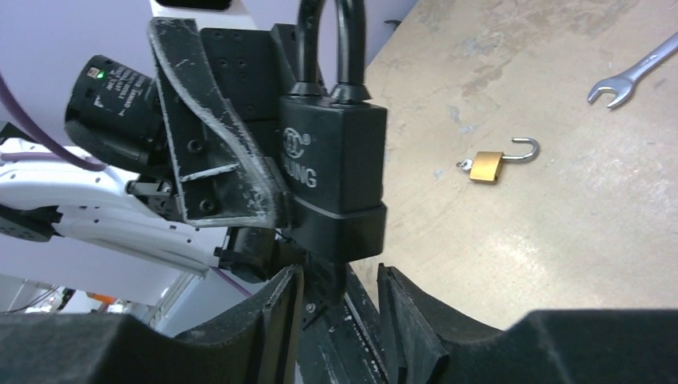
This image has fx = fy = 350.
Looking at the open brass padlock seen at 488,164 and the wrench seen at 632,80, the one lying closer to the gripper's fingertips is the open brass padlock.
To place the wrench seen at 632,80 at the key seen at 464,165, the robot would have to move it horizontally to the left in the image.
For the key seen at 464,165 versus the wrench seen at 632,80 in the camera frame, the vertical direction is down.
